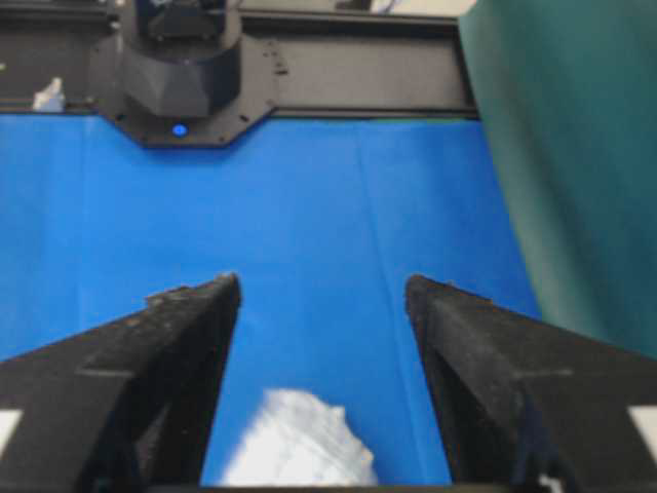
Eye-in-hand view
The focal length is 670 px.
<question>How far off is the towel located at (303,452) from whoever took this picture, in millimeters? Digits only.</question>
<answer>544</answer>
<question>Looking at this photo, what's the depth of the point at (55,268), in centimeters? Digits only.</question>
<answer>59.2</answer>
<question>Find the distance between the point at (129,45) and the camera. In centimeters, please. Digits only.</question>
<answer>64.0</answer>
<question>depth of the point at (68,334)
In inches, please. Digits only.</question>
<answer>22.1</answer>
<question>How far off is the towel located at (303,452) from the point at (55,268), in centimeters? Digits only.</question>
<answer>27.1</answer>
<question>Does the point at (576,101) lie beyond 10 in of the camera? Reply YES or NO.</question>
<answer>YES</answer>
